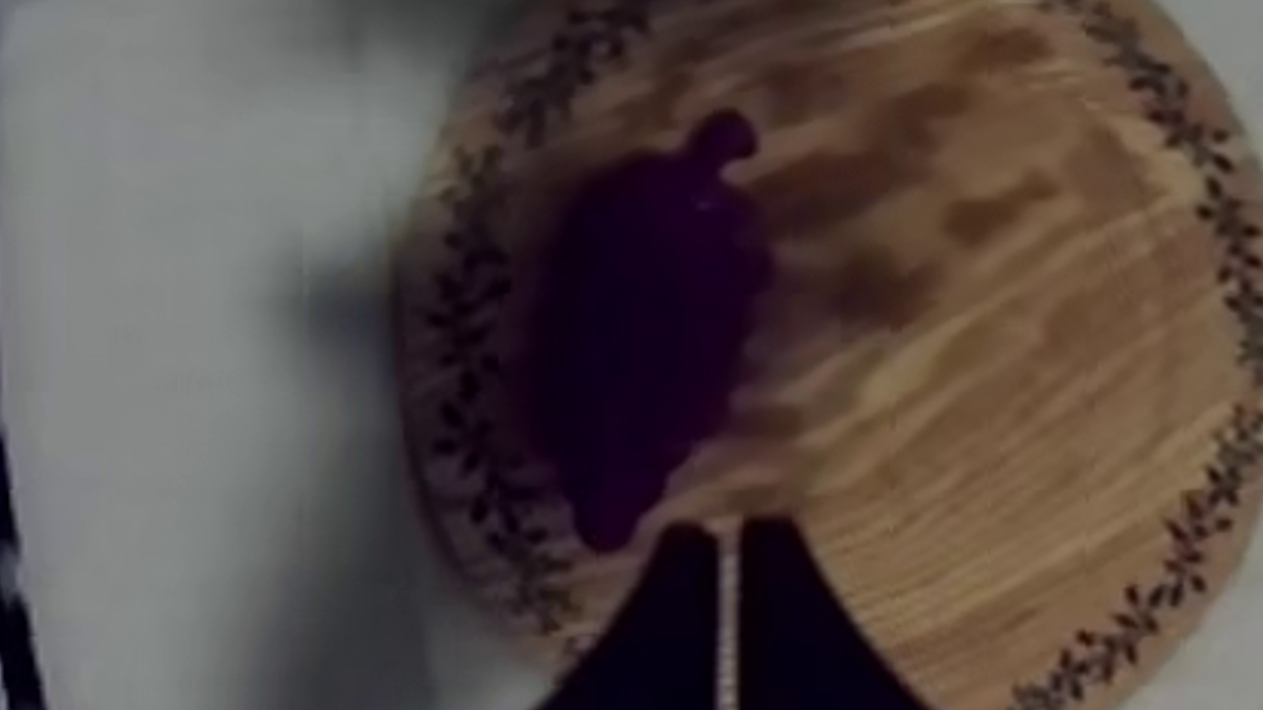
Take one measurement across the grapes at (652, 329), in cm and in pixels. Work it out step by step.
Actual size ~ 6.3 cm
Opposite edges: (531, 296), (743, 354)
Size in the image = sqrt((743 - 531)**2 + (354 - 296)**2) = 220 px
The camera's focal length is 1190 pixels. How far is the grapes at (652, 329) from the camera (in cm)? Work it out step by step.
Distance = focal length * actual size / size in the image = 1190 * 6.3 / 220 = 34.1 cm
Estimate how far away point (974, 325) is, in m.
0.39
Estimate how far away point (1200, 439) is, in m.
0.39
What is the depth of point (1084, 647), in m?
0.38
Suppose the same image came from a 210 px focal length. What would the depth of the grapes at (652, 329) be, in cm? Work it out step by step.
Distance = focal length * actual size / size in the image = 210 * 6.3 / 220 = 6.0 cm
